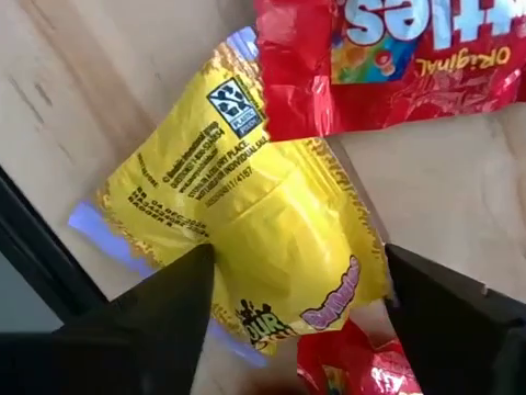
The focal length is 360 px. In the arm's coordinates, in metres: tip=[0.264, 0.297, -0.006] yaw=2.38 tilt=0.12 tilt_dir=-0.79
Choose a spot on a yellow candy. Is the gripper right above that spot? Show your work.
Yellow candy: at (262, 221)
Spot straight below the gripper: (303, 257)
Gap right in the picture: about -0.009 m
Gap up in the picture: about 0.020 m
Picture right, in the arm's axes = (cos(yaw), sin(yaw)) = (cos(2.38), sin(2.38)) = (-0.724, 0.690)
Picture up, in the arm's axes = (-sin(yaw), cos(yaw)) = (-0.690, -0.724)
Move = gap right * picture right + gap up * picture up = -0.009 * (-0.724, 0.690) + 0.020 * (-0.690, -0.724) = (-0.007, -0.021) m
Target = tip + move = (0.264, 0.297) + (-0.007, -0.021) = (0.257, 0.276) m
Distance to move = sqrt((-0.007)^2 + (-0.021)^2) = 0.022 m
Lined up (within 0.02 m)? 0.022 >= 0.02, so no
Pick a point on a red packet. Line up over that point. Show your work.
Red packet: at (404, 55)
Spot straight below the gripper: (303, 257)
Gap right in the picture: about 0.020 m
Gap up in the picture: about 0.058 m
Picture right, in the arm's axes = (cos(yaw), sin(yaw)) = (cos(2.38), sin(2.38)) = (-0.724, 0.690)
Picture up, in the arm's axes = (-sin(yaw), cos(yaw)) = (-0.690, -0.724)
Move = gap right * picture right + gap up * picture up = 0.020 * (-0.724, 0.690) + 0.058 * (-0.690, -0.724) = (-0.054, -0.028) m
Target = tip + move = (0.264, 0.297) + (-0.054, -0.028) = (0.210, 0.269) m
Distance to move = sqrt((-0.054)^2 + (-0.028)^2) = 0.061 m
Lined up already (within 0.02 m)? 0.061 >= 0.02, so no
